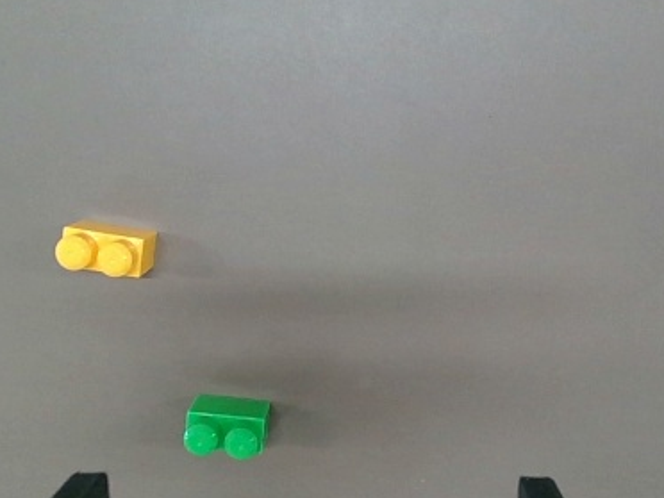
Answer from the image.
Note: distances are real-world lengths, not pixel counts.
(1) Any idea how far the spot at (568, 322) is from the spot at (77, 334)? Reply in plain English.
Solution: Going straight from the spot at (568, 322) to the spot at (77, 334) covers 16.3 inches.
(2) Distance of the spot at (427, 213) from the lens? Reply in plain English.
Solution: As far as I can tell, the spot at (427, 213) is 22.2 inches from the camera.
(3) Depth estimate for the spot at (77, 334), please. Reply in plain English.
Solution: The distance from the camera to the spot at (77, 334) is 23.2 inches.
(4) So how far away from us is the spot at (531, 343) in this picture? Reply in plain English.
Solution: The spot at (531, 343) lies at roughly 22.9 inches from the camera.
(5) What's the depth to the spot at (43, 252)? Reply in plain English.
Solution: The depth of the spot at (43, 252) is 22.7 inches.
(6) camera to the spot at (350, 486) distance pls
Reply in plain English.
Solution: Along the camera's viewing axis, the spot at (350, 486) is 24.0 inches out.
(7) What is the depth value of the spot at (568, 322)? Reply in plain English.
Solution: The camera sees the spot at (568, 322) at a depth of 22.8 inches.
